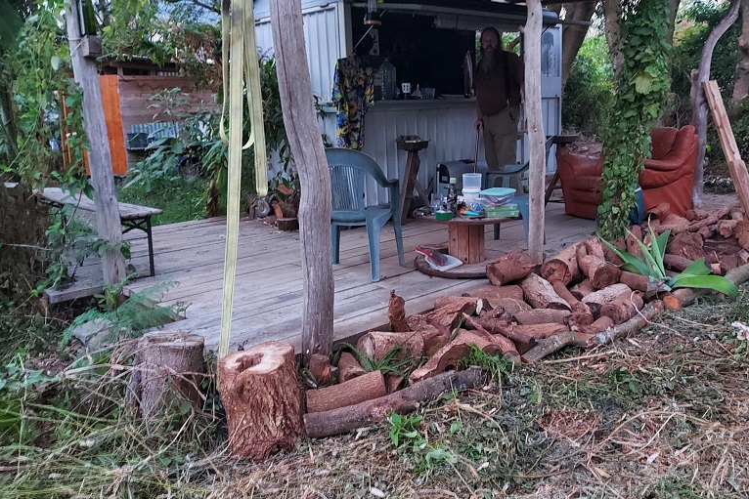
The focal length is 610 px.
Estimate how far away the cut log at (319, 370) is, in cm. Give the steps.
Edge pixels: (318, 352), (318, 387)
Real size ~ 16.3 cm
Size in pixels = 387 - 352 = 35 px
Distance from the camera = focal length * real size / size in pixels = 610 * 16.3 / 35 = 284.1 cm
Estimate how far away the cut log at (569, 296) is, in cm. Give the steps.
Edge pixels: (553, 280), (589, 314)
Real size ~ 32.5 cm
Size in pixels = sqrt((589 - 553)**2 + (314 - 280)**2) = 50 px
Distance from the camera = focal length * real size / size in pixels = 610 * 32.5 / 50 = 396.5 cm
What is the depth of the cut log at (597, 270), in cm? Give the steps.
Edge pixels: (581, 270), (621, 270)
Real size ~ 27.5 cm
Size in pixels = 621 - 581 = 40 px
Distance from the camera = focal length * real size / size in pixels = 610 * 27.5 / 40 = 419.4 cm
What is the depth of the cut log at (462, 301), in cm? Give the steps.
Edge pixels: (434, 301), (492, 308)
Real size ~ 35.1 cm
Size in pixels = sqrt((492 - 434)**2 + (308 - 301)**2) = 58 px
Distance from the camera = focal length * real size / size in pixels = 610 * 35.1 / 58 = 369.2 cm
